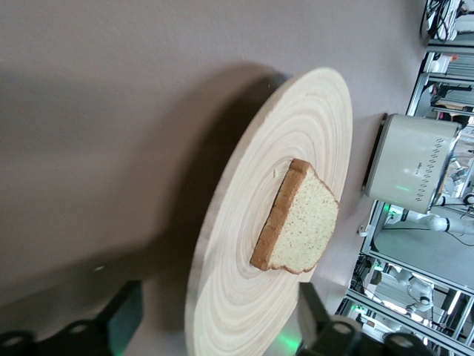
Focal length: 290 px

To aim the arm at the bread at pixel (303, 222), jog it 0.08 metres to the right and 0.01 metres up.
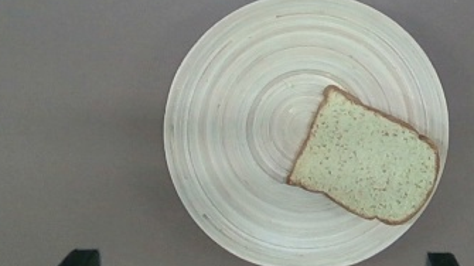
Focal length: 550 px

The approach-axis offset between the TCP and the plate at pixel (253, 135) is 0.43 metres.
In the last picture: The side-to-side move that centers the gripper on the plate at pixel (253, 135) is 0.04 metres to the left.
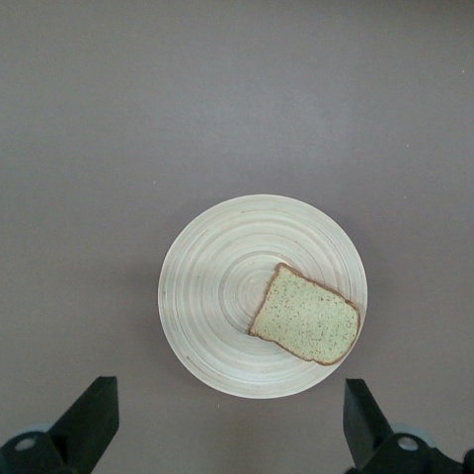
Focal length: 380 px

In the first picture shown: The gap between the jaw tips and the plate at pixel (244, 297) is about 0.14 metres.
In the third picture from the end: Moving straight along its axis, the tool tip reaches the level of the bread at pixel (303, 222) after 0.14 metres.
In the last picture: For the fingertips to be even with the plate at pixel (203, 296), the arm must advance 0.40 metres.
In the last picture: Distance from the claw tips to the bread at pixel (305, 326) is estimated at 0.40 metres.
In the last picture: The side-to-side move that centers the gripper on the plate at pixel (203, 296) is 0.07 metres to the left.
